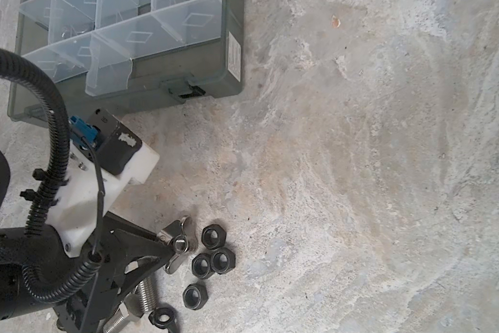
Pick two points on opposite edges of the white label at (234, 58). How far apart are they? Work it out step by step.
Real span ≈ 3.6 cm
Edges: (234, 36), (234, 76)
Apparent span = 76 - 36 = 40 px
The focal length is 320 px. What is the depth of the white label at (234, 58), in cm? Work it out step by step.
Distance from the camera = focal length * real span / apparent span = 320 * 3.6 / 40 = 28.8 cm
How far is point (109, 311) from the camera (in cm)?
25.9
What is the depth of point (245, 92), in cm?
32.6
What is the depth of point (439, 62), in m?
0.261
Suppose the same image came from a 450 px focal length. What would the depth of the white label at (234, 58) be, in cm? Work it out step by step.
Distance from the camera = focal length * real span / apparent span = 450 * 3.6 / 40 = 40.5 cm
